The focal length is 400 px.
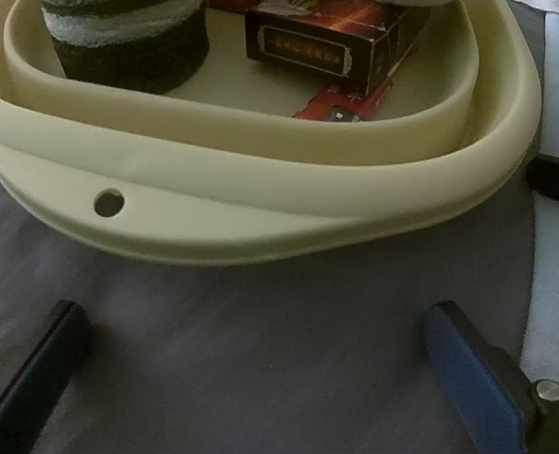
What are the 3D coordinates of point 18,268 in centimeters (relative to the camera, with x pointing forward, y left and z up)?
(10.1, 8.0, -1.5)

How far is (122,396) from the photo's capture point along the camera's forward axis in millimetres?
89

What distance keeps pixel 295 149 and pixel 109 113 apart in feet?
0.147

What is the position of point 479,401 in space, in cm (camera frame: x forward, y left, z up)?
(7.3, -4.5, -4.0)

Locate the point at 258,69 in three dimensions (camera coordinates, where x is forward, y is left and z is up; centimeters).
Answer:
(12.8, 0.7, 5.5)

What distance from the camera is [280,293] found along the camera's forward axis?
0.106 meters

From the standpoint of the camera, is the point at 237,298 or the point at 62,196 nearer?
the point at 62,196

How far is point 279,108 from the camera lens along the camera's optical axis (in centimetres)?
12.0

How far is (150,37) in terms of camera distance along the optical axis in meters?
0.097

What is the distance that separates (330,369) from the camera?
0.319 feet

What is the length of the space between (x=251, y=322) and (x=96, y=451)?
5.5cm

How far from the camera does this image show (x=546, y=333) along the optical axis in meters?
0.101

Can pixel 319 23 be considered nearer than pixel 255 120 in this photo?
No

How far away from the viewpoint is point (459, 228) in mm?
120

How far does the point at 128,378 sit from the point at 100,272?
1.27 inches

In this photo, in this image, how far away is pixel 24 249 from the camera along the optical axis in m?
0.104

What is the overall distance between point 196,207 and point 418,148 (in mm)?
57

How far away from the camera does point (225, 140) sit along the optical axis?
8.5 centimetres

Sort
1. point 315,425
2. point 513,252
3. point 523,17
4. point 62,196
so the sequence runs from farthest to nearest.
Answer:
point 523,17, point 513,252, point 315,425, point 62,196

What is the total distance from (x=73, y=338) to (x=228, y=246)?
0.174 ft

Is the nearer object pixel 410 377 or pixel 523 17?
pixel 410 377

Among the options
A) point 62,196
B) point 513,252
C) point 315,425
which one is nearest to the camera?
point 62,196

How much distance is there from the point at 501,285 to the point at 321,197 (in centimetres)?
8.2
